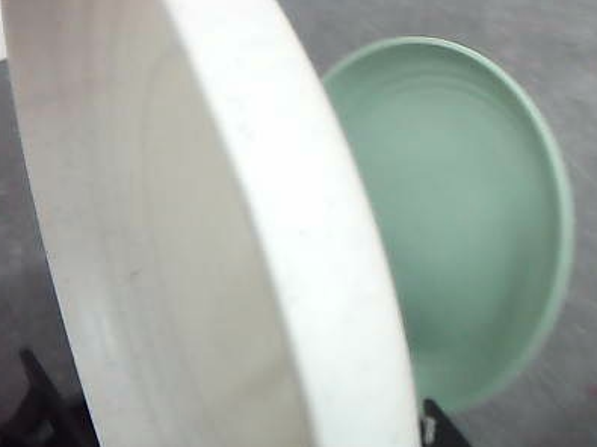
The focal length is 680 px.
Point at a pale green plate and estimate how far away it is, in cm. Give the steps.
Pixel: (457, 156)
Edges: (418, 38), (518, 369)
Apparent span = sqrt((518 - 418)**2 + (369 - 38)**2) = 346 px
Actual span ~ 17.9 cm
Depth = focal length * actual span / apparent span = 680 * 17.9 / 346 = 35.2 cm
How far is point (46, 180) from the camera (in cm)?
21.8
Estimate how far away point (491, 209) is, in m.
0.356
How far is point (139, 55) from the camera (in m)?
0.172
